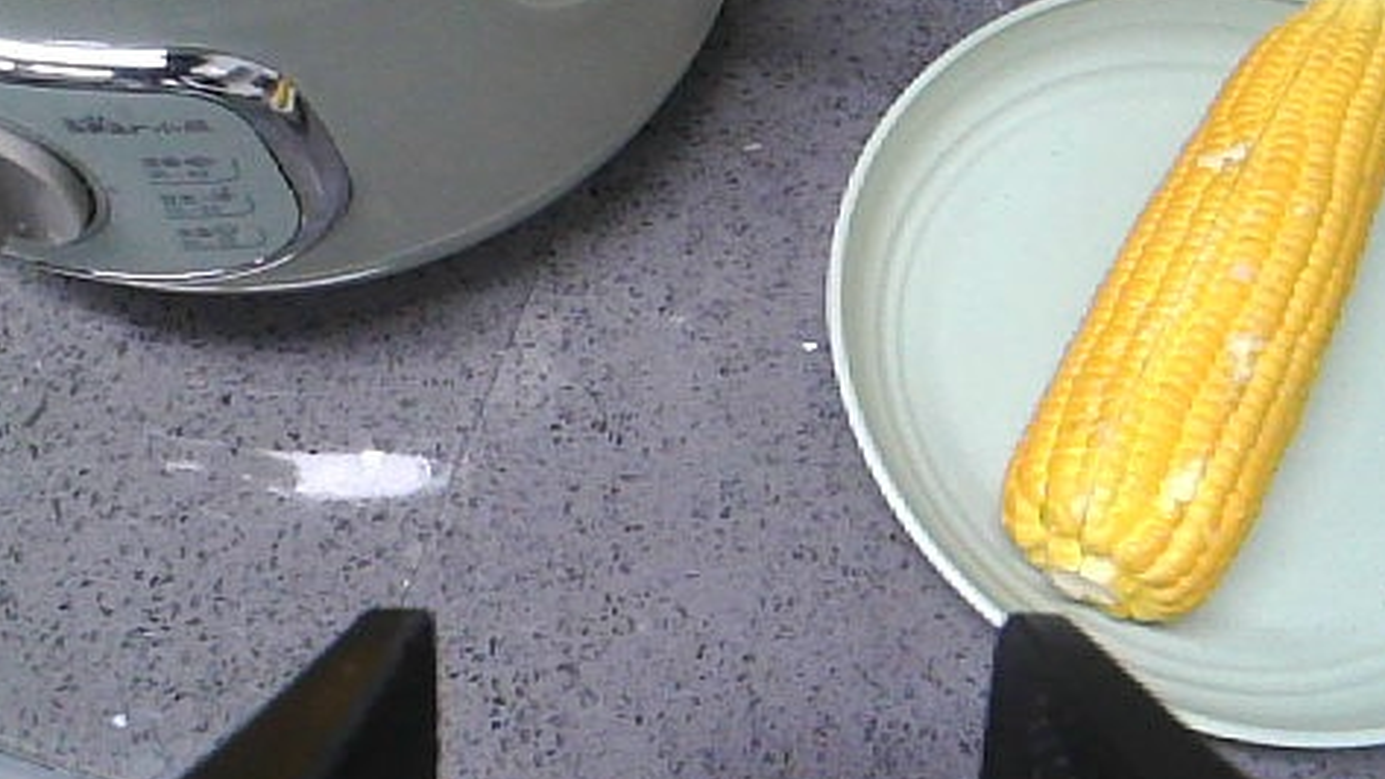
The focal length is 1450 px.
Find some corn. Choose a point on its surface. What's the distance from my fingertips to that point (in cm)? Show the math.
Where the fingertips would meet: pixel (727, 715), depth ≈ 12.0 cm
Corn: pixel (1169, 414), depth ≈ 31.2 cm
Ahead = object depth − fingertip depth = 31.2 − 12.0 = 19.2 cm
Right of the fingertips ≈ 9.5 cm
Down from the fingertips ≈ -1.7 cm
Distance = √(ahead² + right² + down²) = √(19.2² + 9.5² + (-1.7)²) = 21.5 cm
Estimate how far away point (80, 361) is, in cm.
36.3
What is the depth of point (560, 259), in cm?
38.0
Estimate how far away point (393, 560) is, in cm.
34.6
